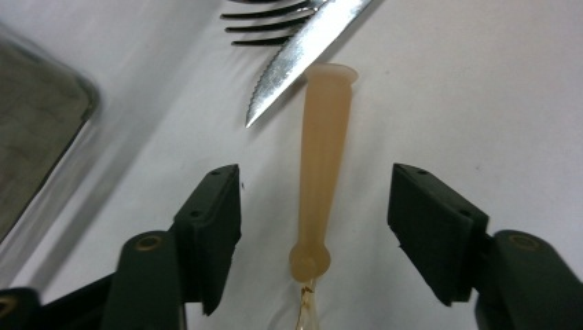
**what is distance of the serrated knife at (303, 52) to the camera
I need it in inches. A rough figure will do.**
Approximately 5 inches.

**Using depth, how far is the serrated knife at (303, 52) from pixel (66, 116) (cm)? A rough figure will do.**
Around 9 centimeters, point to point.

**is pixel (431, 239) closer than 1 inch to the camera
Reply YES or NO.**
NO

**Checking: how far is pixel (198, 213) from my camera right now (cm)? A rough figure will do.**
It's roughly 7 centimeters from the lens.

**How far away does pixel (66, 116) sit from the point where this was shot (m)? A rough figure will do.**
0.11 meters.

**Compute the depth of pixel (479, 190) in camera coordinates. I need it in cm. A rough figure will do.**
That's 13 centimeters.

